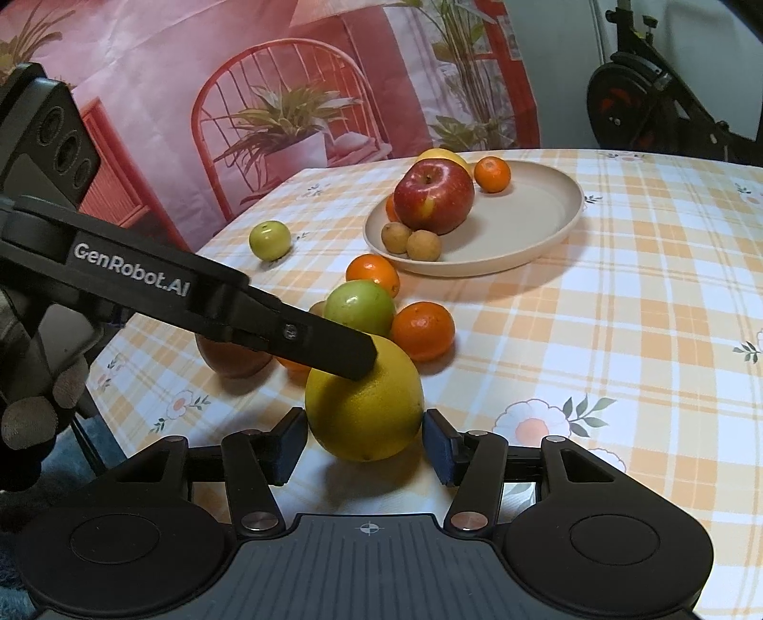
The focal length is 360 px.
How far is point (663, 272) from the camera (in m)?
0.178
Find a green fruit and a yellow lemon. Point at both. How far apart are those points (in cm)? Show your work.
Green fruit: at (358, 304), depth ≈ 20.6 cm
Yellow lemon: at (369, 418), depth ≈ 12.7 cm
Difference in the image plane ≈ 4.8 cm
Depth difference = 20.6 - 12.7 = 7.9 cm
Distance = √(difference in the image plane² + depth difference²) = √(4.8² + 7.9²) = 9.2 cm
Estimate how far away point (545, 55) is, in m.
0.927
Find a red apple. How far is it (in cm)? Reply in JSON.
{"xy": [435, 192], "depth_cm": 25.4}
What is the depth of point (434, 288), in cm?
25.6
